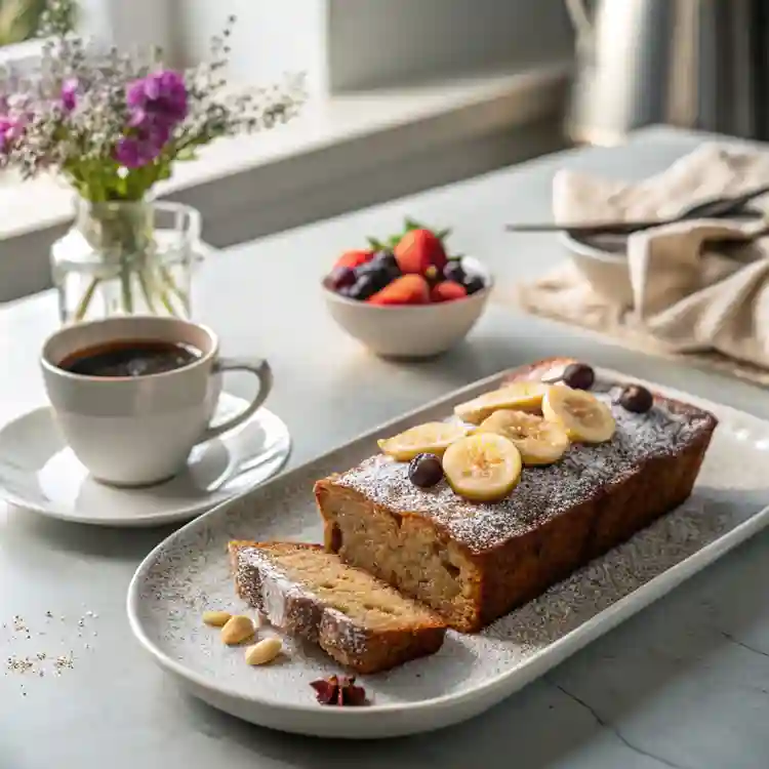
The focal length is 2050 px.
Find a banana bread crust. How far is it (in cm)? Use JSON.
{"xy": [524, 518], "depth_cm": 98.5}
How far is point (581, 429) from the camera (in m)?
1.043
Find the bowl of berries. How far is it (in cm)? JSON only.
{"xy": [407, 293], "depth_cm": 122.6}
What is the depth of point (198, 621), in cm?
96.3
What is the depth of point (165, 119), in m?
1.178
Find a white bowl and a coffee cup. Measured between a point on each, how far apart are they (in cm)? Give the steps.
White bowl: at (410, 320), depth ≈ 122.4 cm
Coffee cup: at (140, 394), depth ≈ 105.1 cm
Offset in the image plane ≈ 14.7 cm
Depth offset = 122.4 - 105.1 = 17.3 cm
Straight-line distance = √(offset in the image plane² + depth offset²) = √(14.7² + 17.3²) = 22.7 cm
